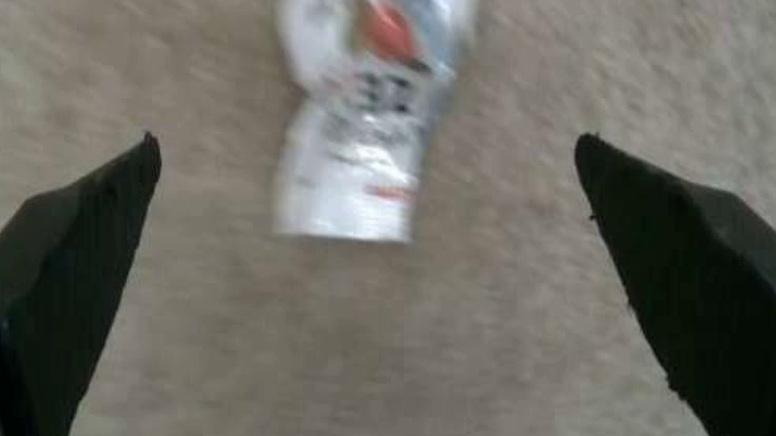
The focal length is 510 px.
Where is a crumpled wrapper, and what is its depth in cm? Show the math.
Position in the image: (376, 67)
Opposite edges: (284, 52), (463, 56)
Span in the image = √((463 − 284)² + (56 − 52)²) = 179 px
Actual span ≈ 6.4 cm
Depth = focal length × actual span ÷ span in the image = 510 × 6.4 ÷ 179 = 18.2 cm
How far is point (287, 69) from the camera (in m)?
0.189
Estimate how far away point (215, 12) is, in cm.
19.2
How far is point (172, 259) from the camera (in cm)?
19.4
